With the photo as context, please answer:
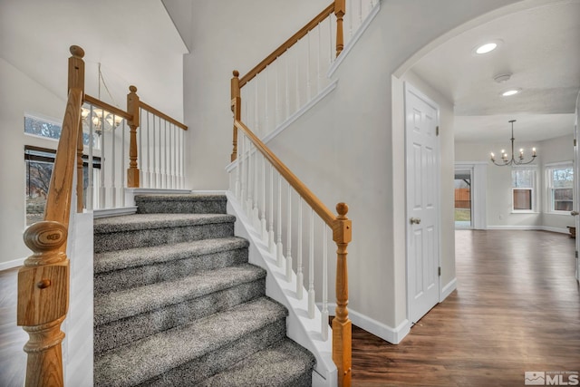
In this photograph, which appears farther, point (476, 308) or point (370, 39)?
point (476, 308)

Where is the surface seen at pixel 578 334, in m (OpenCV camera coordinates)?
(2.35, 1.15, 2.03)

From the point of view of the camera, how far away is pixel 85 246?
1358 millimetres

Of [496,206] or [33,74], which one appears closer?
[33,74]

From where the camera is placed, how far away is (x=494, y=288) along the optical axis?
3014 mm

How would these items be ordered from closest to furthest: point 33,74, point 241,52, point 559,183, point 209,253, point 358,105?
1. point 209,253
2. point 358,105
3. point 241,52
4. point 33,74
5. point 559,183

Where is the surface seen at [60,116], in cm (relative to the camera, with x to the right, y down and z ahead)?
(-482, -162, 525)

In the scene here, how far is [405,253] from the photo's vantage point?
6.88ft

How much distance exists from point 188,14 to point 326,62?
8.77 feet

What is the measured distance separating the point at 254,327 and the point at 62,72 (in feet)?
19.4

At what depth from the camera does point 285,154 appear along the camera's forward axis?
2.72 meters

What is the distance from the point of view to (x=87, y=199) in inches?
70.2

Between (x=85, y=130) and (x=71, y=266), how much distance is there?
5.56 metres

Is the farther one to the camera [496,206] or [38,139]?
[496,206]

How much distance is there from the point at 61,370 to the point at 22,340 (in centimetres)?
234

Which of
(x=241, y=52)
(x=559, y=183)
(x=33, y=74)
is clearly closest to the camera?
(x=241, y=52)

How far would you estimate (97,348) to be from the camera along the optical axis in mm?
1182

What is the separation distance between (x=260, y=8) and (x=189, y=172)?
109 inches

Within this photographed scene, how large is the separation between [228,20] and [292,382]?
15.3 ft

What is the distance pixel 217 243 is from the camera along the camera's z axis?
1944 millimetres

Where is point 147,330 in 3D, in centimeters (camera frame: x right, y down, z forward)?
(-76, 73, 133)

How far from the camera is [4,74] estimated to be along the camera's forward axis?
13.6 feet

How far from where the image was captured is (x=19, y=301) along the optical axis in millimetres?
614
